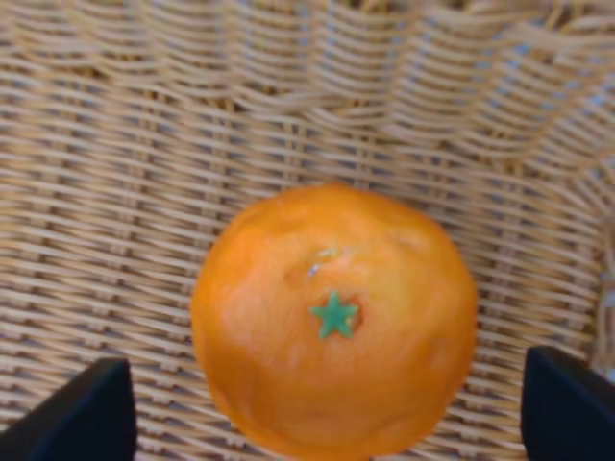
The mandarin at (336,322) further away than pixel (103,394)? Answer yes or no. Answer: Yes.
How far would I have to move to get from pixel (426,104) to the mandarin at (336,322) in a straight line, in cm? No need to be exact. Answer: Roughly 8 cm.
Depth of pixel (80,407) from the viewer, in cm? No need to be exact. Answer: Roughly 9 cm.
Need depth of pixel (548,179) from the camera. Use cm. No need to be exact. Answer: Roughly 19 cm.
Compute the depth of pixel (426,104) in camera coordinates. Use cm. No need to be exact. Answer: Roughly 18 cm.
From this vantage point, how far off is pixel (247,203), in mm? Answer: Roughly 186 mm.
